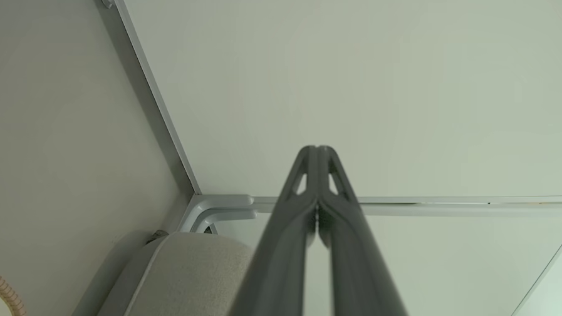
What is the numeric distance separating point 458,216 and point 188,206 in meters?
0.816

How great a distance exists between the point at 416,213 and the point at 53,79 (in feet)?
2.981

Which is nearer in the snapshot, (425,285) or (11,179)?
(11,179)

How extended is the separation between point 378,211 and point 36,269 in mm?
772

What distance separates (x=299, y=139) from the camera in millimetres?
787

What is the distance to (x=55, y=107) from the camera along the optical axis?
61.4 cm

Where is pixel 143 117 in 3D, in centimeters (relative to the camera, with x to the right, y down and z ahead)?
(-37.8, -11.2, 87.6)

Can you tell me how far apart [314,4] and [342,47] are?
0.343 feet

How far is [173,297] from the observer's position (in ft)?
2.218

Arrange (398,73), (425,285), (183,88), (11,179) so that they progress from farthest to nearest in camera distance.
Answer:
(425,285) → (183,88) → (398,73) → (11,179)

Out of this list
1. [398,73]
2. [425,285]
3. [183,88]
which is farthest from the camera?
[425,285]

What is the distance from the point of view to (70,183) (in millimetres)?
634

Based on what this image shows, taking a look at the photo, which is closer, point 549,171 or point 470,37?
point 470,37

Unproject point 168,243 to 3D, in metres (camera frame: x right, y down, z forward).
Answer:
(-0.292, 0.223, 0.818)

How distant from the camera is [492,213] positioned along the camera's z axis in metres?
0.789

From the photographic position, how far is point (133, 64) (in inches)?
33.30

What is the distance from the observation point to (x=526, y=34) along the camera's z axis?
54.9 cm

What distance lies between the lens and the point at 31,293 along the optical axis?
1.744 ft

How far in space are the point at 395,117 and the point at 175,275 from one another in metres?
0.639

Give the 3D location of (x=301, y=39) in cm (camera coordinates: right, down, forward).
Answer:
(4.6, -26.0, 66.4)

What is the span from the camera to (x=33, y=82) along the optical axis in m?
0.571

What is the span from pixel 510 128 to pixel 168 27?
81.6cm

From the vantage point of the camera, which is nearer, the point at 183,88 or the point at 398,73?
the point at 398,73
